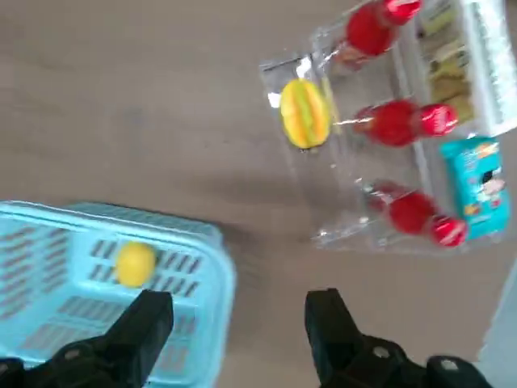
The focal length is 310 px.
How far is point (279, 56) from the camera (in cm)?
49.4
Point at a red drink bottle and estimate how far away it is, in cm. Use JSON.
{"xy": [396, 123], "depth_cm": 31.0}
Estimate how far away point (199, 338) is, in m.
0.498
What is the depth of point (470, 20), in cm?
26.2
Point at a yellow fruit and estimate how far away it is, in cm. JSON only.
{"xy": [137, 259], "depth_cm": 50.5}
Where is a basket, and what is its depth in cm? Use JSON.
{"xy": [61, 294], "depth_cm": 52.9}
